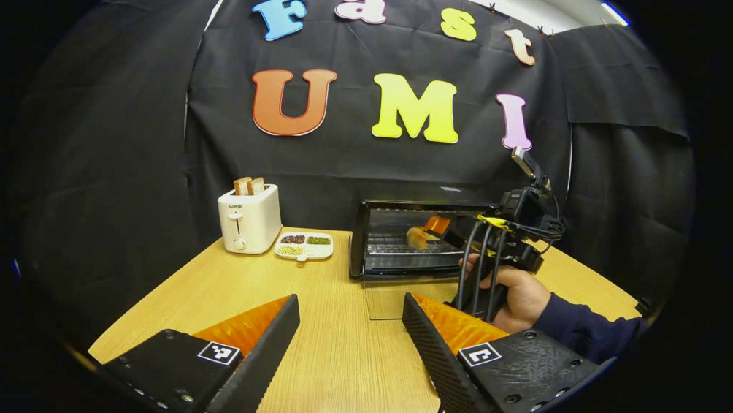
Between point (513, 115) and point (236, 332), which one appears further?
point (513, 115)

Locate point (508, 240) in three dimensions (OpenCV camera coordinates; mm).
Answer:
(180, 49, 254)

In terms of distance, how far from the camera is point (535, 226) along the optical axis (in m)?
0.253

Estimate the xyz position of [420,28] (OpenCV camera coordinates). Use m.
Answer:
(0.245, -0.867, 0.702)

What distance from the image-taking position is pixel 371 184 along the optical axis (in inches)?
32.53

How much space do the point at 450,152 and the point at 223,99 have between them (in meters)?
0.869

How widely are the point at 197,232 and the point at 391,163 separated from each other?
0.804 meters

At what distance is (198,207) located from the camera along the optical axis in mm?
711

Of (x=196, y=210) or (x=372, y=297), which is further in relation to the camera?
(x=196, y=210)

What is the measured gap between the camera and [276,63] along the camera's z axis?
65.0 cm

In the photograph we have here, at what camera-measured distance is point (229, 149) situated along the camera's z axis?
0.683 meters

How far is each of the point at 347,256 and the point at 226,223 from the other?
30.5 centimetres

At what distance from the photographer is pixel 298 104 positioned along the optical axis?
719mm

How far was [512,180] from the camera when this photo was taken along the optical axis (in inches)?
33.04

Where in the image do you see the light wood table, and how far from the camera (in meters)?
[236, 289], 0.364 meters

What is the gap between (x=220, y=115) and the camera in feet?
2.086

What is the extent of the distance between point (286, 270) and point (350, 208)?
41.2 cm

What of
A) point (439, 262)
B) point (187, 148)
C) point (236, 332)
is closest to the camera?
point (236, 332)
